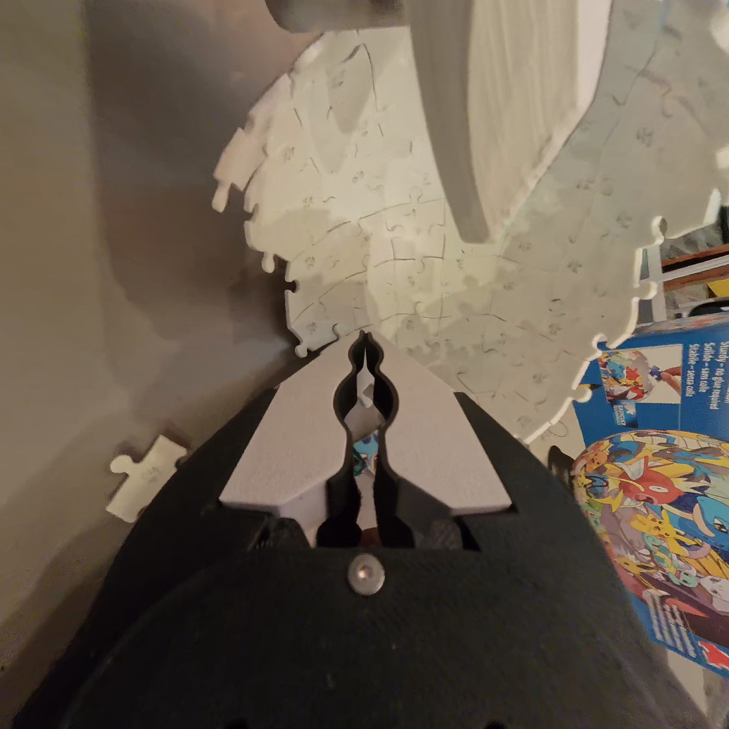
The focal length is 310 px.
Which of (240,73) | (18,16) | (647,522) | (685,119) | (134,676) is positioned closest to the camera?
(134,676)

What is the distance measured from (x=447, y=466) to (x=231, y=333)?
9.7cm

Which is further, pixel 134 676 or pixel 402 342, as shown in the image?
pixel 402 342

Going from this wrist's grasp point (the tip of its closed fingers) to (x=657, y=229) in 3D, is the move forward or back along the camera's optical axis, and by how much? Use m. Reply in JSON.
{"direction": "back", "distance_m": 0.069}

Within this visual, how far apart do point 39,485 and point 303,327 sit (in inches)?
3.82

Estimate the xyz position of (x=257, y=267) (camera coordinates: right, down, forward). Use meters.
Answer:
(-0.046, -0.042, 0.132)

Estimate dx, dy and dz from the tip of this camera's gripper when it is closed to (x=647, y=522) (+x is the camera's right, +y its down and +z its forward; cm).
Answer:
(16.6, 10.8, 2.8)

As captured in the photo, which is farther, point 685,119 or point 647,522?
point 647,522

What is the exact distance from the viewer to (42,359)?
0.306 ft

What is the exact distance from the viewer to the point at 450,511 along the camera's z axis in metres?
0.06

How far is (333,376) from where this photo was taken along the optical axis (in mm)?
101

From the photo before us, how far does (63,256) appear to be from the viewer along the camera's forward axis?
0.321ft

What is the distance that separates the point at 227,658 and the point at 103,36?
7.24 inches

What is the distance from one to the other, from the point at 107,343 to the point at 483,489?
0.402ft

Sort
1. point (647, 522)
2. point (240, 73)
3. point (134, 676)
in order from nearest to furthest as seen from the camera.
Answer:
point (134, 676)
point (240, 73)
point (647, 522)

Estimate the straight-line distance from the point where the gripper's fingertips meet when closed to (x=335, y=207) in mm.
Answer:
62

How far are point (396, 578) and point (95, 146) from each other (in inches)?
6.13

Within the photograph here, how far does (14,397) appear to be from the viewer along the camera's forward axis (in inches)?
3.52

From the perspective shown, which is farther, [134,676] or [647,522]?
[647,522]

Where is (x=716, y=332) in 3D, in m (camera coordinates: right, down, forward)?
(0.165, -0.015, 0.143)

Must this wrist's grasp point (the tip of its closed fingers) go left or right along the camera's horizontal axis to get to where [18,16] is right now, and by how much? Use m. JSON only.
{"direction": "left", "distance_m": 0.109}

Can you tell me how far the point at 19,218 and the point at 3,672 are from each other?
130mm

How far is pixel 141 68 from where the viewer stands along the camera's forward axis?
11.3 centimetres

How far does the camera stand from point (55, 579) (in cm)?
9.1

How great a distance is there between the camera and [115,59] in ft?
0.36

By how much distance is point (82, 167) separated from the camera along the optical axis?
102mm

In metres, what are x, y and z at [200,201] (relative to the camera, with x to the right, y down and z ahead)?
(-0.065, -0.065, 0.121)
